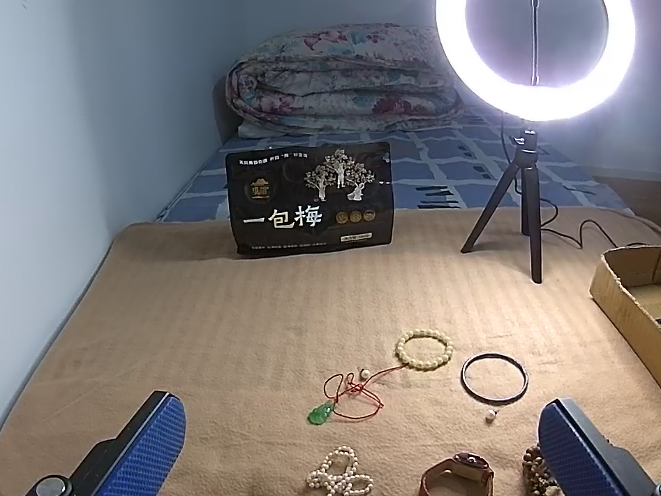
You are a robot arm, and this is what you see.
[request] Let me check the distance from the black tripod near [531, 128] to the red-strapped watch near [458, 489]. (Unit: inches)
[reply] Approx. 17.6 in
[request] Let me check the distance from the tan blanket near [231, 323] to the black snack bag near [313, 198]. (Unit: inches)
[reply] Approx. 8.4 in
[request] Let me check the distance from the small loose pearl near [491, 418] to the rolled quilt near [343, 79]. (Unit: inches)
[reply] Approx. 41.9 in
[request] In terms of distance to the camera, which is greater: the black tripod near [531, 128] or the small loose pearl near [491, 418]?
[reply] The black tripod
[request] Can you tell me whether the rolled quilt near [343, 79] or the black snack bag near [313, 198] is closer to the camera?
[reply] The black snack bag
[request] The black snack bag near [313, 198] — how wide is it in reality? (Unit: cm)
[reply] Approx. 15.2 cm
